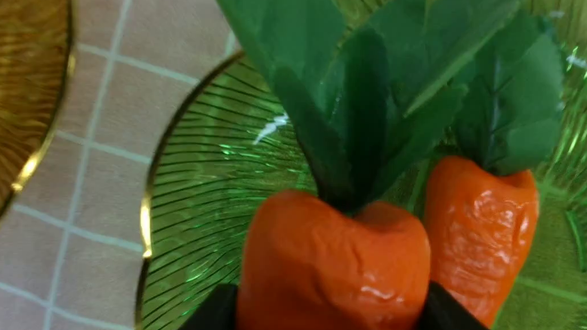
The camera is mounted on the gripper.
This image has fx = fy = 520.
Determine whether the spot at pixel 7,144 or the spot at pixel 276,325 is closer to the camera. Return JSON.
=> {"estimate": "spot at pixel 276,325"}
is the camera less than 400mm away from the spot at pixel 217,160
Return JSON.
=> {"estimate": true}
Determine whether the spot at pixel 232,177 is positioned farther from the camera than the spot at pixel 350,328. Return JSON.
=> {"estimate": true}
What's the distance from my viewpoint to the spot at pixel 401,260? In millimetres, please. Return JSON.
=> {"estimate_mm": 95}
